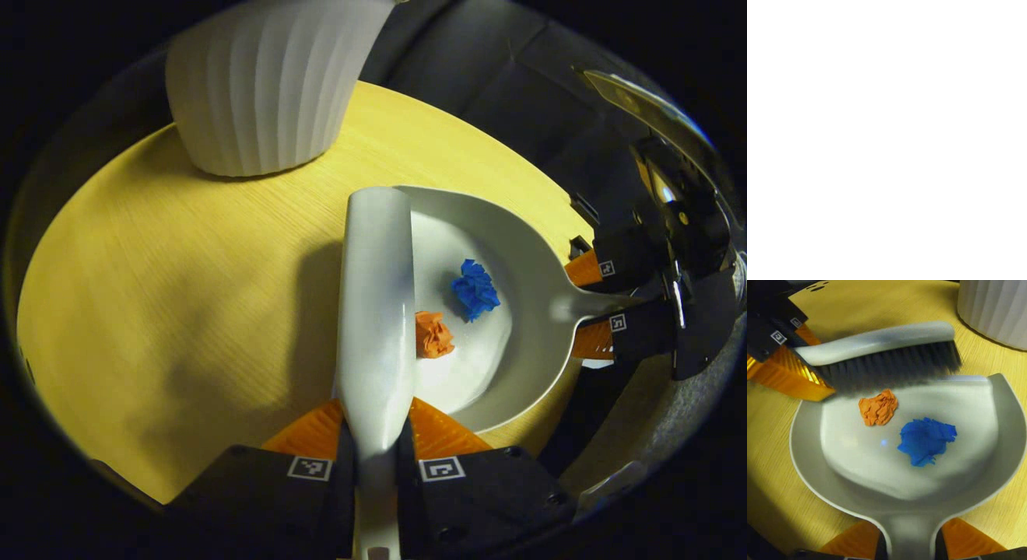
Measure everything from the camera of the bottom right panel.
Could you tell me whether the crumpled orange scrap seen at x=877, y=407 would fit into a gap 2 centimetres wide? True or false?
false
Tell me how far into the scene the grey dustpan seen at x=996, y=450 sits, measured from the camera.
around 16 centimetres
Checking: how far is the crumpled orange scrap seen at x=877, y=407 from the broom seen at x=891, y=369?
around 4 centimetres
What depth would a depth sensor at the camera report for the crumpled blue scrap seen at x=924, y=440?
around 16 centimetres
